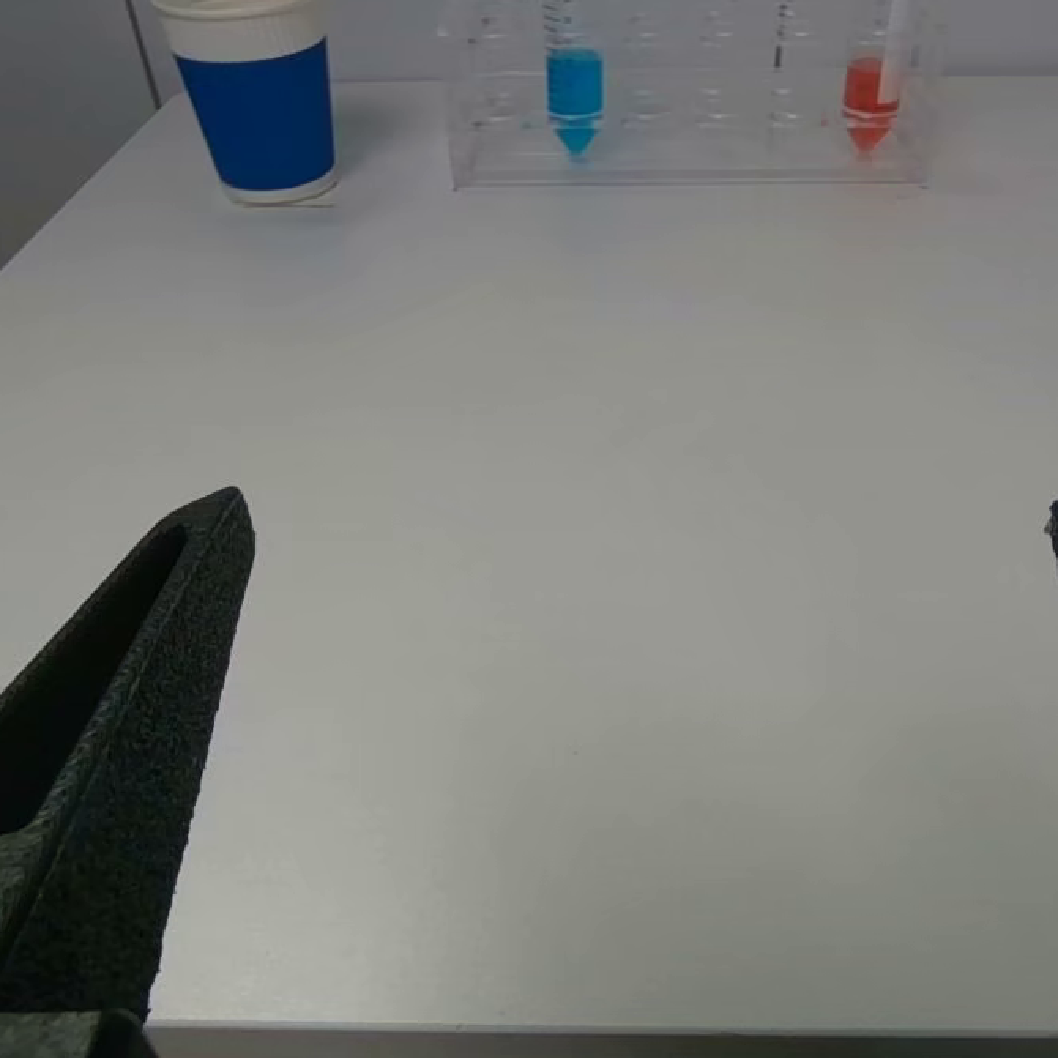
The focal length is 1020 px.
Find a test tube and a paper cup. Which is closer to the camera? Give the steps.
Test tube: pixel (569, 54), depth ≈ 49.1 cm
Paper cup: pixel (248, 35), depth ≈ 44.5 cm
Comparison: 44.5 < 49.1
Closer to the camera: paper cup
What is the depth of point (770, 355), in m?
0.39
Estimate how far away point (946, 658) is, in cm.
27.3
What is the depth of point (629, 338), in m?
0.40
